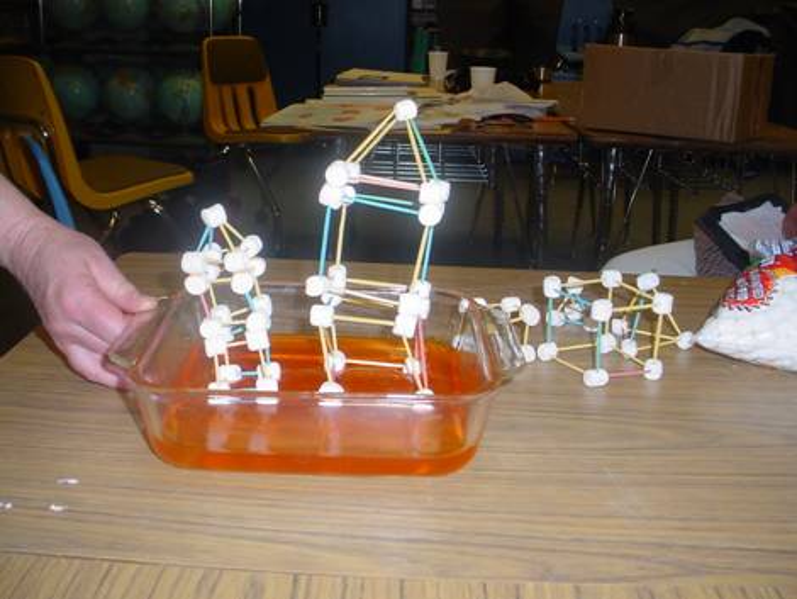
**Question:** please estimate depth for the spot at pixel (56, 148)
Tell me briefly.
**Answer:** I'd estimate 3.9 meters.

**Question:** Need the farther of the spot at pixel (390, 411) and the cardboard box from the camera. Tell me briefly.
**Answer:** My answer is the cardboard box.

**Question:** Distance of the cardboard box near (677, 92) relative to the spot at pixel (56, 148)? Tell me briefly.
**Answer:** Around 1.8 meters, point to point.

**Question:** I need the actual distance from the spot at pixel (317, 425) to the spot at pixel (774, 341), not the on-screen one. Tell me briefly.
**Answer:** Just about 0.7 meters.

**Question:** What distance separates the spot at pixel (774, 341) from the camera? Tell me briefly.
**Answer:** Roughly 1.8 meters.

